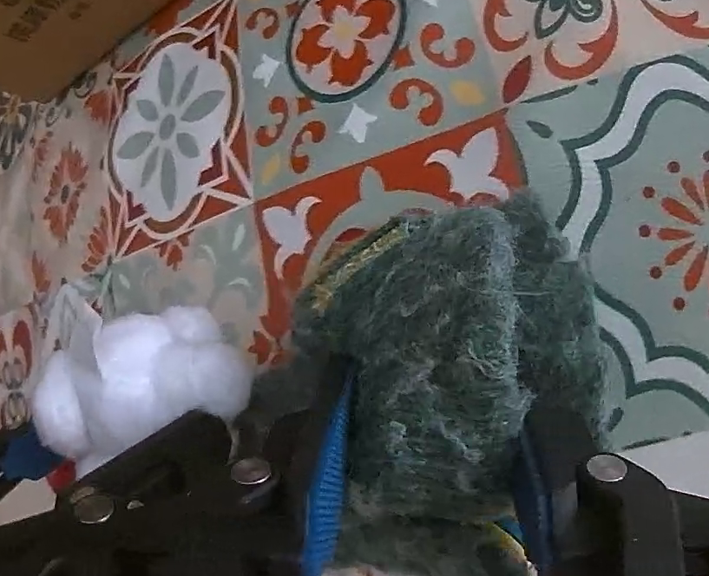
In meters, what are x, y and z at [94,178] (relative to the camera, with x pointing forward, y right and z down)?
(0.243, -0.132, -0.051)

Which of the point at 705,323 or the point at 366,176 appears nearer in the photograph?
the point at 705,323

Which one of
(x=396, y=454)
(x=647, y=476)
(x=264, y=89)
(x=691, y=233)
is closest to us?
(x=647, y=476)

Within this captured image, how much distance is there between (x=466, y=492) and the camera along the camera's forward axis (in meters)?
0.092

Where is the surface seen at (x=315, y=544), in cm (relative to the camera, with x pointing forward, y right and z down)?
(7.3, -0.7, 3.8)

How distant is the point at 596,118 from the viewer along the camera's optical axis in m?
0.128

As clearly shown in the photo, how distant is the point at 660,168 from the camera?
119 mm

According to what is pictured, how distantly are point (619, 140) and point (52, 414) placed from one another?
181 millimetres

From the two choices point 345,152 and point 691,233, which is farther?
point 345,152

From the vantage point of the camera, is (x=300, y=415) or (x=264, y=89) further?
(x=264, y=89)

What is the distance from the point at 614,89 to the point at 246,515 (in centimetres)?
13.3

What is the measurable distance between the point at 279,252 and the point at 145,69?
0.127 meters

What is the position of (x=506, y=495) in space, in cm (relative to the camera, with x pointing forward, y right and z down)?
(9.1, 2.7, 3.9)

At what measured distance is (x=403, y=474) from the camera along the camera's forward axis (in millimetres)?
94

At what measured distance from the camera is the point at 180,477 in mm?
120

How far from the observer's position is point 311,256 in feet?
0.569

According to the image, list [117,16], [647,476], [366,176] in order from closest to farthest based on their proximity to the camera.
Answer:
[647,476] < [366,176] < [117,16]

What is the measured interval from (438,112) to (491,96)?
17 millimetres

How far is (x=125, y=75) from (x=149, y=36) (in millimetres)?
23

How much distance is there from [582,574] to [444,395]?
0.040 meters

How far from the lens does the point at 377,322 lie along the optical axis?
10.9 cm

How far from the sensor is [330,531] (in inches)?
3.21

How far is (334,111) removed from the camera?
0.171m
